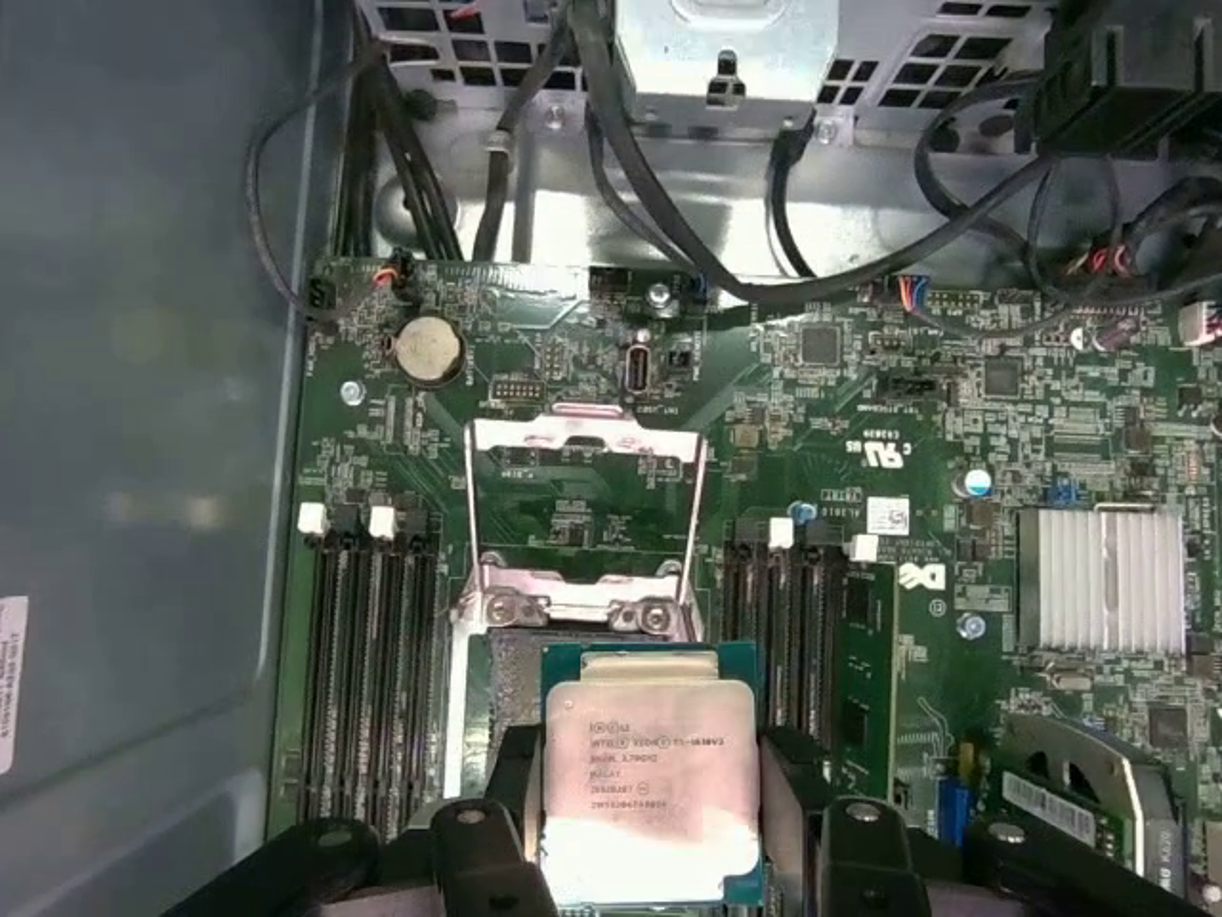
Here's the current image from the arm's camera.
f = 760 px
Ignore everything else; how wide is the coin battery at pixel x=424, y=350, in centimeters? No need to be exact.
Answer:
I'd say 2 centimeters.
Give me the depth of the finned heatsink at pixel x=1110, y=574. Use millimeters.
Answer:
The depth is 223 millimeters.
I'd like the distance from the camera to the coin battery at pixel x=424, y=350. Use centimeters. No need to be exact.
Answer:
The coin battery at pixel x=424, y=350 sits about 23 centimeters away.
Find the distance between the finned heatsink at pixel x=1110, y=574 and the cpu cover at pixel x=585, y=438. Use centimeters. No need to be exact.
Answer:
~16 centimeters
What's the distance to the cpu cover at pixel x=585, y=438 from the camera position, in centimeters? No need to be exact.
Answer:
About 23 centimeters from the camera.
